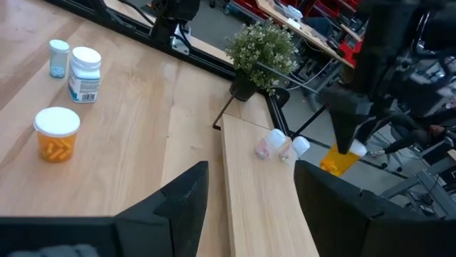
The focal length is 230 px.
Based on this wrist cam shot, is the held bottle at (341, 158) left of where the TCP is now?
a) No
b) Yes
a)
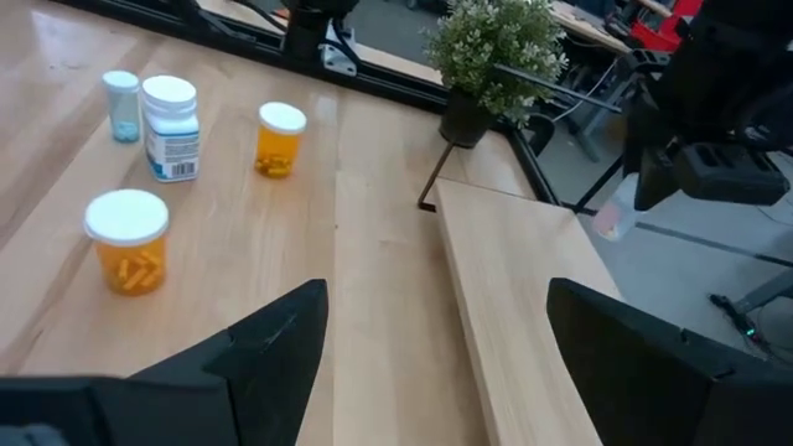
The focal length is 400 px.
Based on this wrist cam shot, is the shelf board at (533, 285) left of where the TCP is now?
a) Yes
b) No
b)
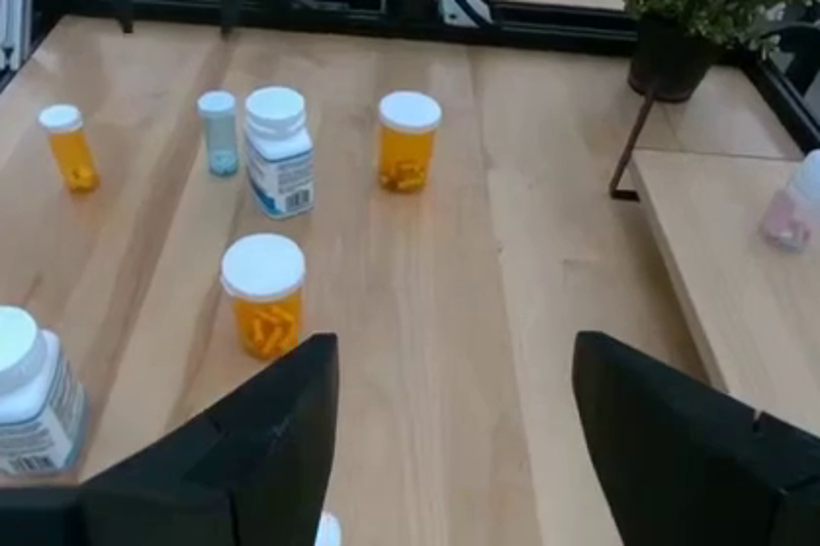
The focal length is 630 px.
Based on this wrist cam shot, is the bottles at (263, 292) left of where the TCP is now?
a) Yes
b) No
a)
